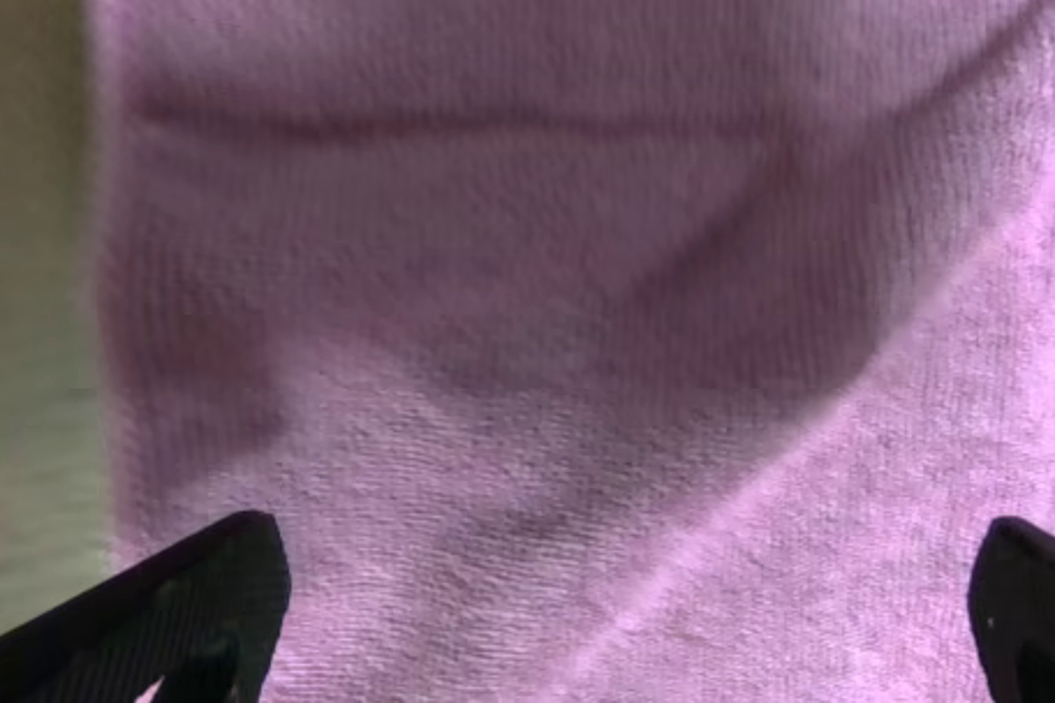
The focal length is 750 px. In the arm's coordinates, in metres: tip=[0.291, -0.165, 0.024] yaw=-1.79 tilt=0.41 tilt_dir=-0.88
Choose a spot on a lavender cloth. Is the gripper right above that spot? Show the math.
Lavender cloth: at (725, 227)
Where the gripper would land: (562, 457)
Gap right in the image ≈ 0.028 m
Gap up in the image ≈ 0.040 m
Image right, in the arm's axes = (cos(yaw), sin(yaw)) = (cos(-1.79), sin(-1.79)) = (-0.217, -0.976)
Image up, in the arm's axes = (-sin(yaw), cos(yaw)) = (0.976, -0.217)
Move = gap right × image right + gap up × image up = 0.028 × (-0.217, -0.976) + 0.040 × (0.976, -0.217) = (0.033, -0.036) m
New position = tip + move = (0.291, -0.165) + (0.033, -0.036) = (0.324, -0.201) m
Length of the move = √(0.033² + (-0.036)²) = 0.049 m
Lined up (within 0.02 m)? 0.049 ≥ 0.02, so no
